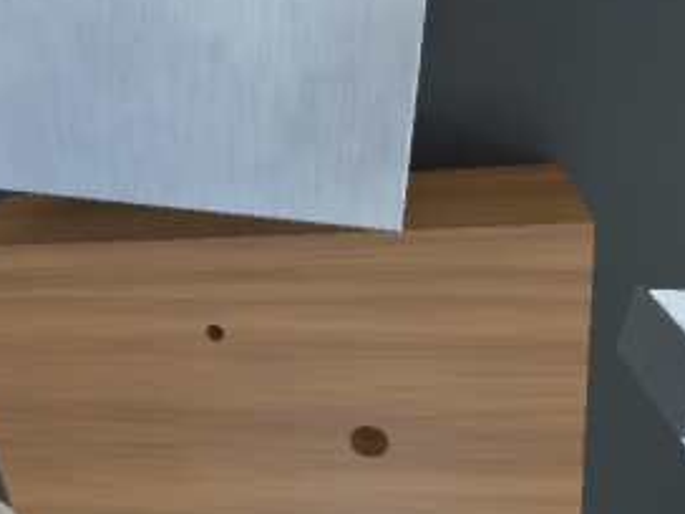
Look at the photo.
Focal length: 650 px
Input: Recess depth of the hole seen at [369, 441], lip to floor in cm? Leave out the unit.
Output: 0.8
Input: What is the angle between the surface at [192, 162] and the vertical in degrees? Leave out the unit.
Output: 90
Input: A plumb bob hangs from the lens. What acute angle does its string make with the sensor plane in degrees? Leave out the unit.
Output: 64
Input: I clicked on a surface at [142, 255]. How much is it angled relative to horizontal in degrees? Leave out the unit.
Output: 1
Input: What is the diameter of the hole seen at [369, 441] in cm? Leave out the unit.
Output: 1.2
